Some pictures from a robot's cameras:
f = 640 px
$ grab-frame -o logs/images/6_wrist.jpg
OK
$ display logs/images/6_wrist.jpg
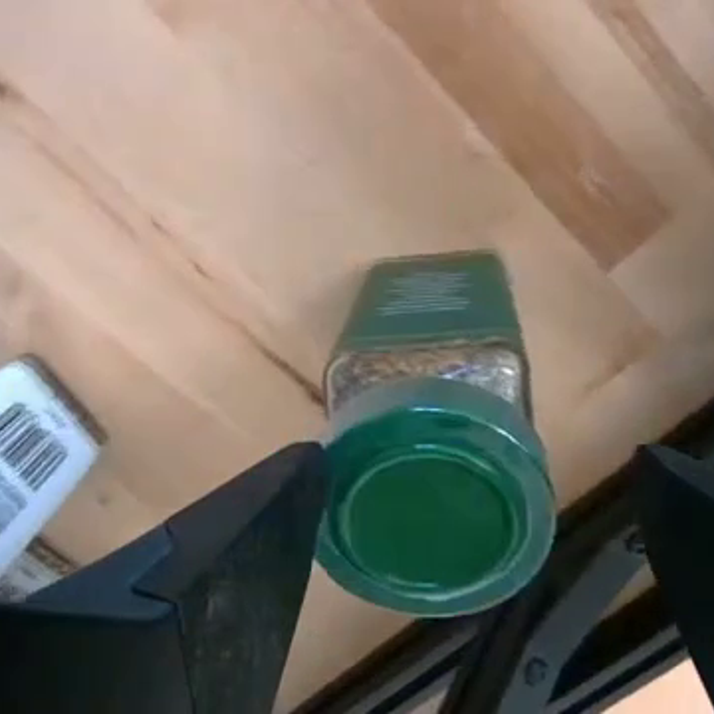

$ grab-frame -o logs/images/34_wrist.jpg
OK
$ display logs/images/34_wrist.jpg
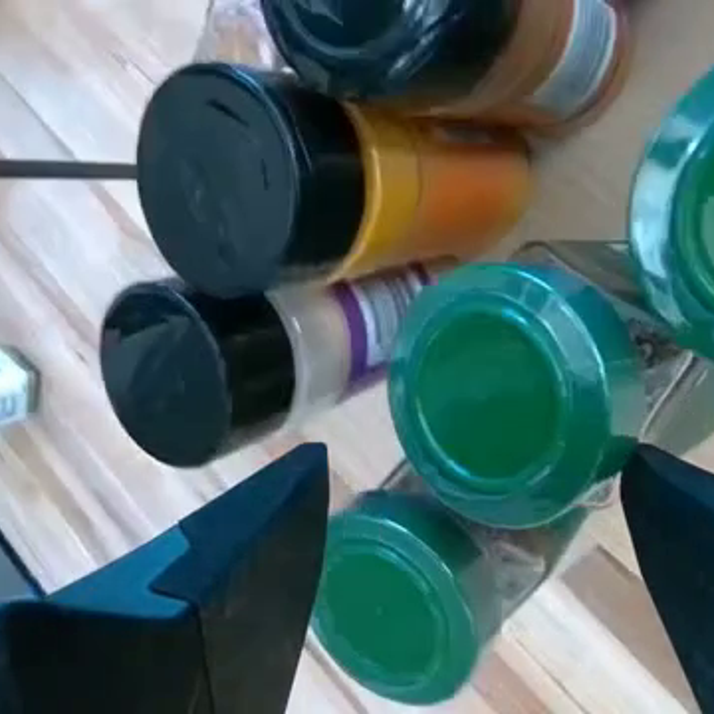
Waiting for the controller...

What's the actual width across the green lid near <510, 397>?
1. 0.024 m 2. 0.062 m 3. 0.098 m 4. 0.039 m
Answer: 4. 0.039 m
